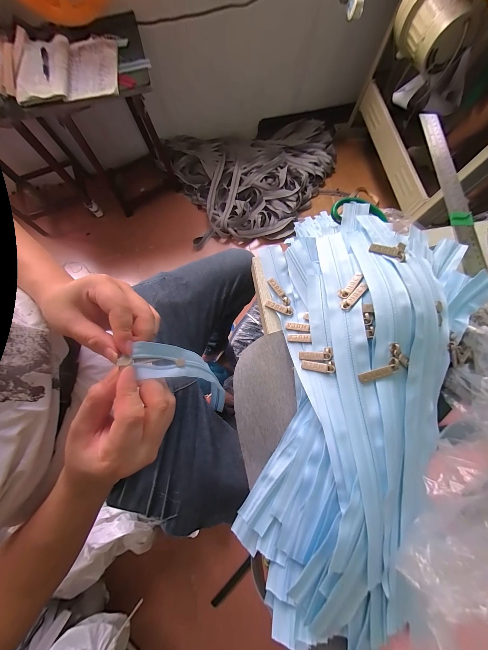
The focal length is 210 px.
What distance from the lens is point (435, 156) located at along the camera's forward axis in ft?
1.17

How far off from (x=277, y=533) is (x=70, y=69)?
120.9 centimetres

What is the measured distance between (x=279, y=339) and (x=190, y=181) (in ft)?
3.89

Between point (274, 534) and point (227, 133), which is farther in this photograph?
point (227, 133)

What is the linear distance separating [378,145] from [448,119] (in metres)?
0.29

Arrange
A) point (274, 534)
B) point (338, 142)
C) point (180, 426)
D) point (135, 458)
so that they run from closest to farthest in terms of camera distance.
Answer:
point (135, 458) → point (274, 534) → point (180, 426) → point (338, 142)

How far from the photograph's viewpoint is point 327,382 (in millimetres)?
226

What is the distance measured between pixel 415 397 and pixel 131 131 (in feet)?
4.72

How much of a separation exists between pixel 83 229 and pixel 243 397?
4.366ft

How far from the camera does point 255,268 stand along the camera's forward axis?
0.29 metres

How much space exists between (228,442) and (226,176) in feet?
3.88

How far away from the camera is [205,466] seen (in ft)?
1.29

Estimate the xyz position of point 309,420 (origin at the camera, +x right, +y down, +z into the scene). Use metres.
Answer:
(0.070, 0.103, 0.230)

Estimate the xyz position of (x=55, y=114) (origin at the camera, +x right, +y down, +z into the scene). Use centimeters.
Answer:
(-61.7, -68.7, 69.3)

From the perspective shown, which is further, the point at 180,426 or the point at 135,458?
the point at 180,426

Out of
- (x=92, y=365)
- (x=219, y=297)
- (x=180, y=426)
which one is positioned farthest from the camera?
(x=219, y=297)

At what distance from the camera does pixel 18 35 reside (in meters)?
0.64

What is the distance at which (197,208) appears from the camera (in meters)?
1.14

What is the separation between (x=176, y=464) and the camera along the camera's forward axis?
1.257ft

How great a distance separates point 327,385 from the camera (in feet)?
0.74

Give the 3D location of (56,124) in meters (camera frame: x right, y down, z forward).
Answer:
(-0.649, -0.695, 0.735)

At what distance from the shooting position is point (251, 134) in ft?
3.88

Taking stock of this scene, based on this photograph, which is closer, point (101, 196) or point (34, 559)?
point (34, 559)
